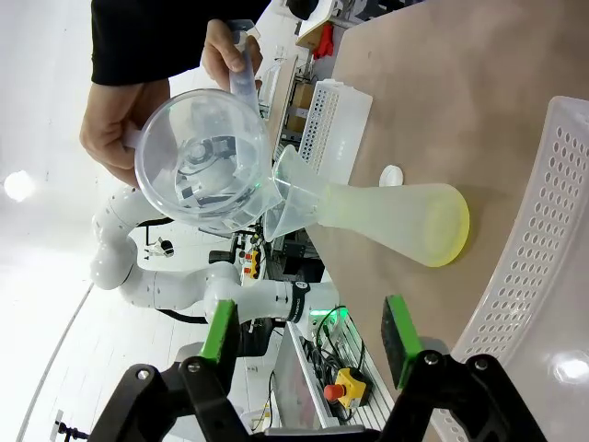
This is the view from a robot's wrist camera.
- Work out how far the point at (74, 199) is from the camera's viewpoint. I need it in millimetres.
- Approx. 4177 mm.
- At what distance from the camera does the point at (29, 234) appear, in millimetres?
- Approx. 3595 mm.
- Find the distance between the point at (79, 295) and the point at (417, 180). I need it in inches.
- Approx. 148.9 in.
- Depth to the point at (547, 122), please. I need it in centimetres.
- Approx. 18.3 cm.
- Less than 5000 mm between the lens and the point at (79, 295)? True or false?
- True.
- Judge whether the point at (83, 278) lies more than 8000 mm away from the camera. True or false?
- False.
